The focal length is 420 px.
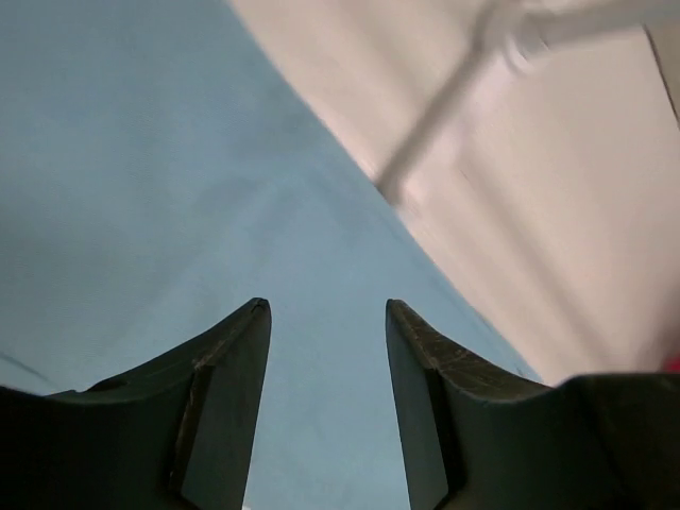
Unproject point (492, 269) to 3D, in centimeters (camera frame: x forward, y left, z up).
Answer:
(40.6, -14.6, -0.8)

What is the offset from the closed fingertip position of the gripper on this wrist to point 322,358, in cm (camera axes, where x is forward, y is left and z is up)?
(18.5, 1.1, -6.2)

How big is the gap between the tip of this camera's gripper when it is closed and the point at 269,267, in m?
0.15

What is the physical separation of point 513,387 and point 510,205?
14.25 inches

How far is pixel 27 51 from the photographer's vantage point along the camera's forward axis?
0.21 m

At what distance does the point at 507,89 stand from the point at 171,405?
0.36m

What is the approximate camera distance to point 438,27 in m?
0.32

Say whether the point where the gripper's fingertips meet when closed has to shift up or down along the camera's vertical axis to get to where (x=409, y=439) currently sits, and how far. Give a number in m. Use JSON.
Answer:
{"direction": "down", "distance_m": 0.026}

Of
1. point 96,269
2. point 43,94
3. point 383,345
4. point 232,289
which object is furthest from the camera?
point 383,345

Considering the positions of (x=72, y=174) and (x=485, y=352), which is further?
(x=485, y=352)

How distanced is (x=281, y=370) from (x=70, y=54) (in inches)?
9.39

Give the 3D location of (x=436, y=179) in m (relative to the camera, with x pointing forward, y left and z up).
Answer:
(0.327, -0.073, 0.064)

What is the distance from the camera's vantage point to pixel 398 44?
1.000ft

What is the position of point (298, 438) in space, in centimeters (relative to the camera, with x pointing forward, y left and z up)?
(34.0, 3.7, -14.5)

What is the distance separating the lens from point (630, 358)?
0.58 metres

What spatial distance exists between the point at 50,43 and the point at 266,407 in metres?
0.27

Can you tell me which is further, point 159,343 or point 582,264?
point 582,264

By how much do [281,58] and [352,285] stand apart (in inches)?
6.72

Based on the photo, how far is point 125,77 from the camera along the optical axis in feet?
0.76

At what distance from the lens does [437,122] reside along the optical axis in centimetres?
32.6

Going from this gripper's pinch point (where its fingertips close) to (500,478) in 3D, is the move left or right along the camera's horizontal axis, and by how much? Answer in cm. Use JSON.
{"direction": "right", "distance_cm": 2.5}

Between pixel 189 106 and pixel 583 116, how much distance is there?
0.38 metres

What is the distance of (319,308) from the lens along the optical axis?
323 mm

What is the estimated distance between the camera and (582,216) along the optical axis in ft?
1.50

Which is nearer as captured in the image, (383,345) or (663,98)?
(383,345)

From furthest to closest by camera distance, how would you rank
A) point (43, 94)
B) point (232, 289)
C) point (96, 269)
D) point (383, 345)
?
point (383, 345), point (232, 289), point (96, 269), point (43, 94)

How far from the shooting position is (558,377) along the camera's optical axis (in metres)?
0.50
